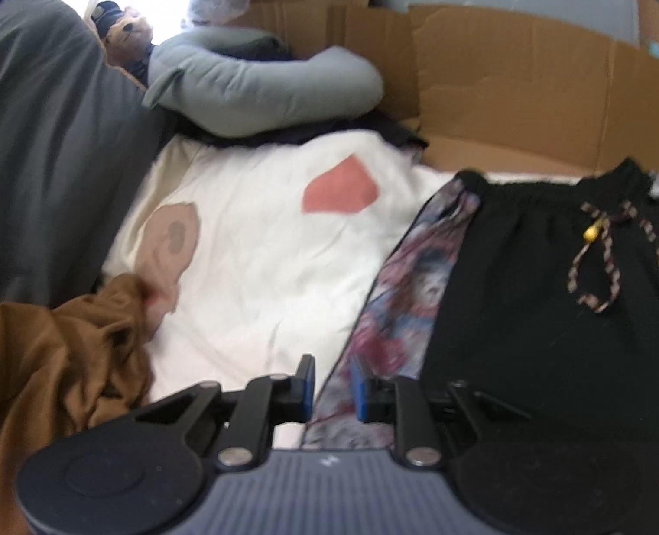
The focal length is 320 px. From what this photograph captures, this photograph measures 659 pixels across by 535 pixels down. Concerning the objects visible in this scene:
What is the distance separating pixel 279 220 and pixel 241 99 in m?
0.135

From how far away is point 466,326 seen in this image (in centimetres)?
19.1

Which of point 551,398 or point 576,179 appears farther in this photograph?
point 576,179

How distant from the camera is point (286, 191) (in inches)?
10.45

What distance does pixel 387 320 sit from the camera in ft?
0.612

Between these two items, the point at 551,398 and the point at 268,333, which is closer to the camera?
the point at 551,398

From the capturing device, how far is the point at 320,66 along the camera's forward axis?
301 millimetres

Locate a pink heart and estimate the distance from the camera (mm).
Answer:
(341,188), 266 mm

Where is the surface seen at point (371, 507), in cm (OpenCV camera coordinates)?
(0.7, 4.1, 4.3)

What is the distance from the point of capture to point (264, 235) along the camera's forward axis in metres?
0.255

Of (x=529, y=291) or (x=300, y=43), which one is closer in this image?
(x=529, y=291)

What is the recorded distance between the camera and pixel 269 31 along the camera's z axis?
412 millimetres

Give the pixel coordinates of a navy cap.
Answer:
(107, 17)

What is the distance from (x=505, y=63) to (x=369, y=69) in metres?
0.194

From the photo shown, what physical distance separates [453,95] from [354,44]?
167 millimetres

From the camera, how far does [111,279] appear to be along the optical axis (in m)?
0.275

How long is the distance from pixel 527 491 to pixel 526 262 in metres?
0.214

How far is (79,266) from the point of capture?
0.827ft

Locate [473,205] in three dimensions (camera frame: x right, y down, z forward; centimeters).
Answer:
(12.1, -5.3, 24.7)
